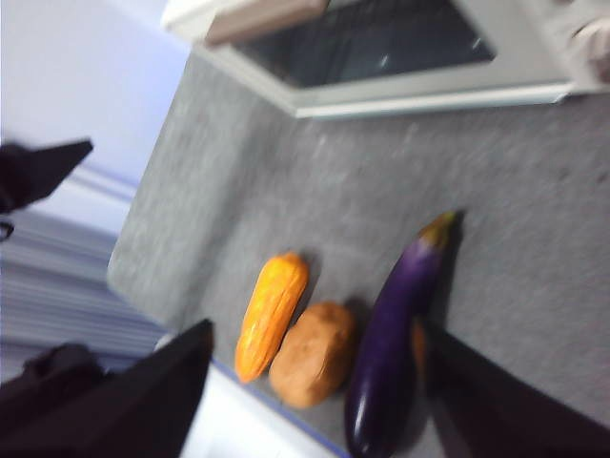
Pixel (439, 335) has a depth from the camera of 0.107 meters.
The z-distance from the camera to pixel (102, 444) is 0.070 meters.
The actual distance between pixel (370, 141) and pixel (199, 260) is close to 0.306 meters.
The camera sees pixel (376, 329) at a depth of 0.321 meters.
